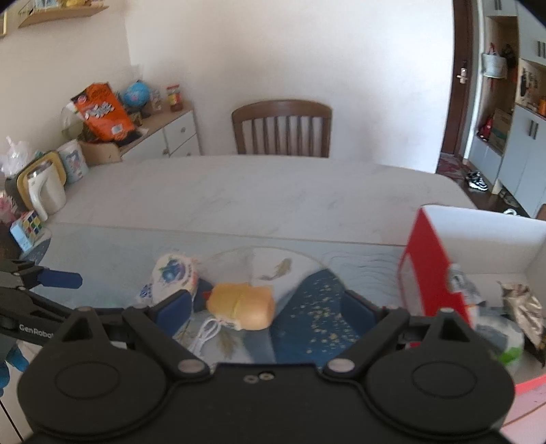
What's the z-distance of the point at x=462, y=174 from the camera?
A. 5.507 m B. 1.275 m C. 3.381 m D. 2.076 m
D. 2.076 m
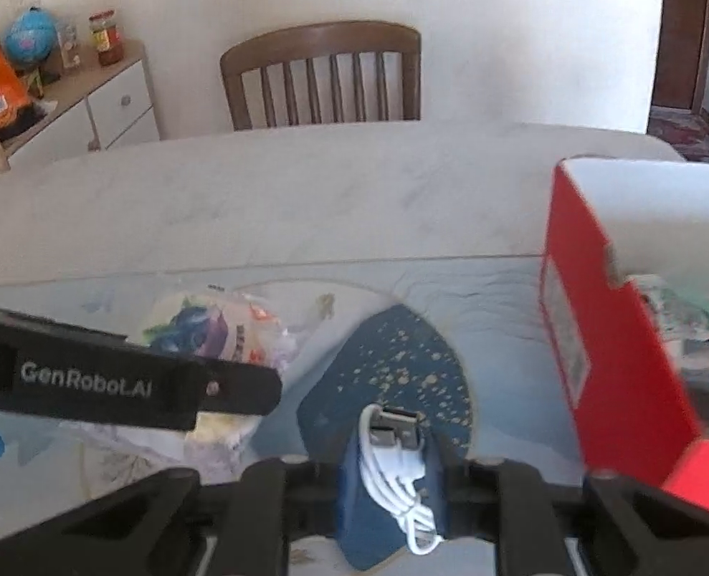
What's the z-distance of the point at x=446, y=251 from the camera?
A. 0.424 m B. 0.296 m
A. 0.424 m
